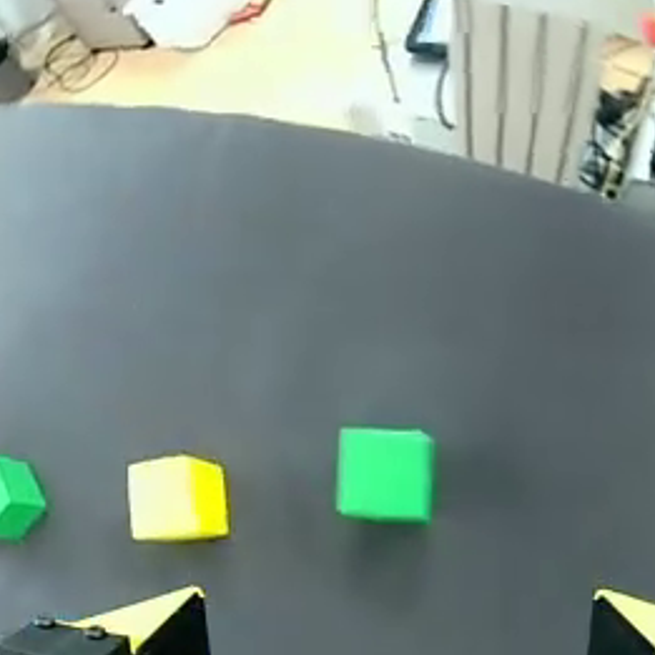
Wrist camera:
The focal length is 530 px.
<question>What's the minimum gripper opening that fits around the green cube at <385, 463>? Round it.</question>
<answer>That'd be about 0.03 m.</answer>
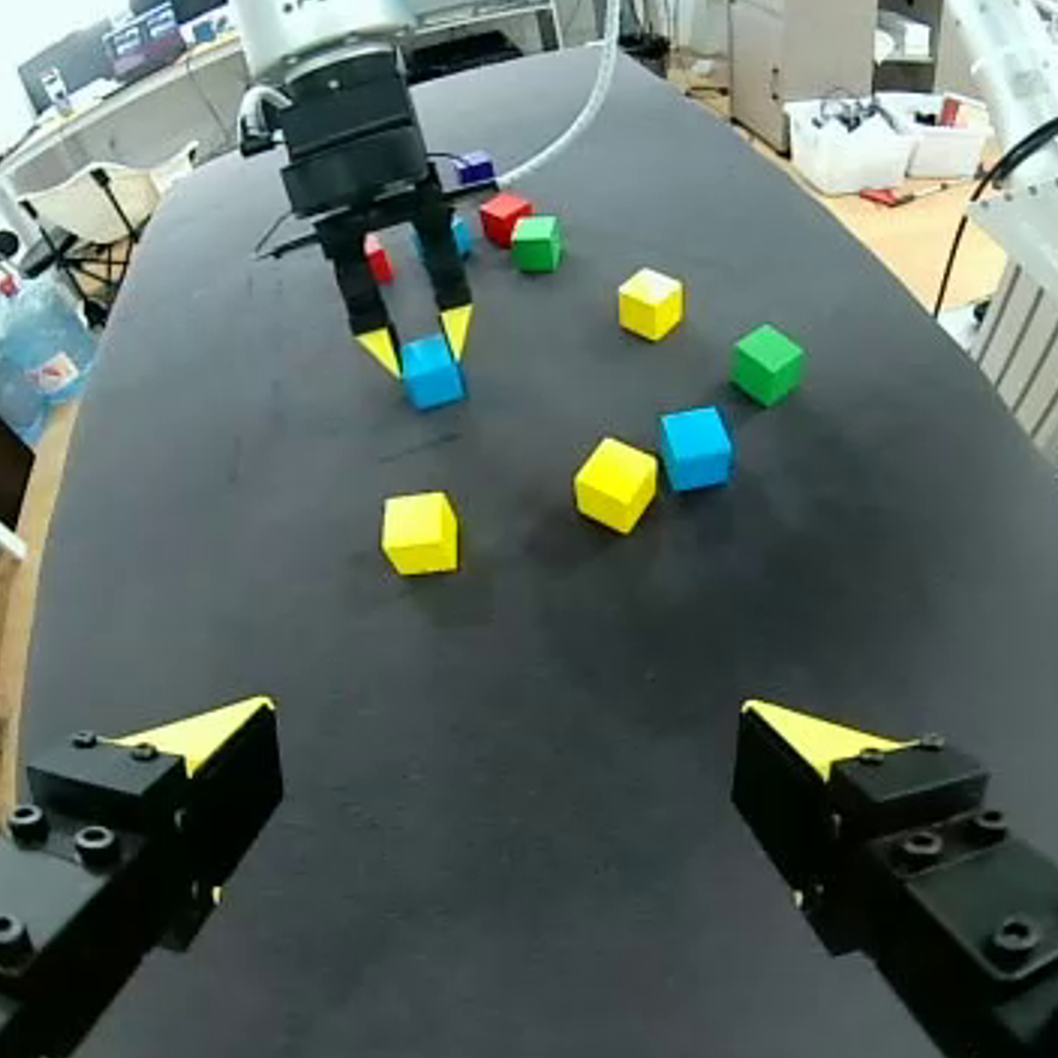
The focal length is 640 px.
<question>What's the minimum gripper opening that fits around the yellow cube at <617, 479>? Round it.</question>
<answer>That'd be about 0.04 m.</answer>
